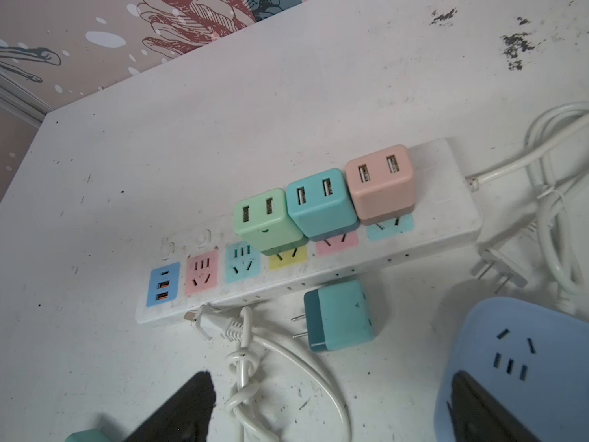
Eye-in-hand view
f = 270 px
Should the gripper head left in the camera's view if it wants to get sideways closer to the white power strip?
Yes

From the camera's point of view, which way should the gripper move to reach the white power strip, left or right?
Left

